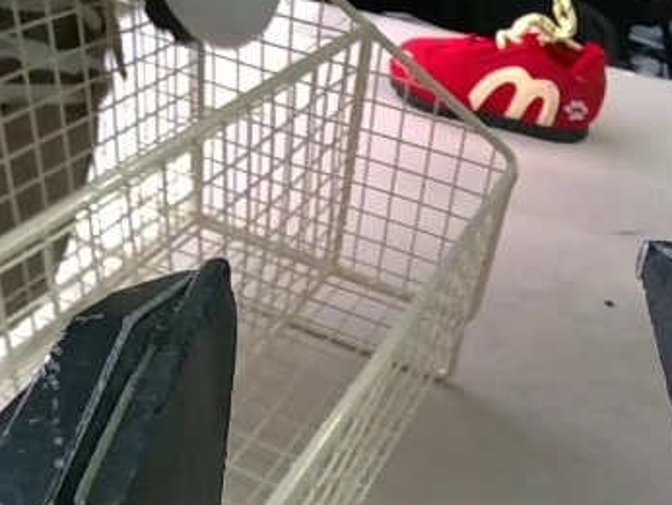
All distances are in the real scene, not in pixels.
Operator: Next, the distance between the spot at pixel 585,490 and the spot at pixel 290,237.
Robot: 0.177 meters
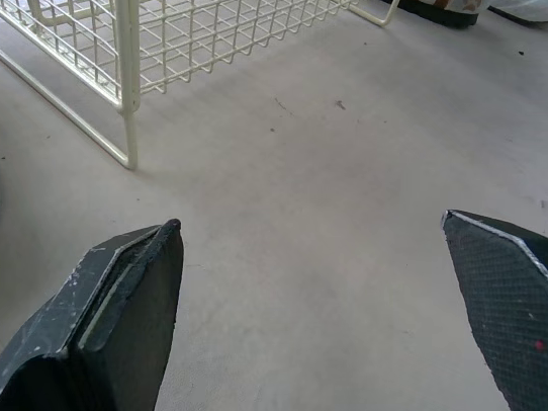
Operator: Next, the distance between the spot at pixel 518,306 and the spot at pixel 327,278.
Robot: 0.089 meters
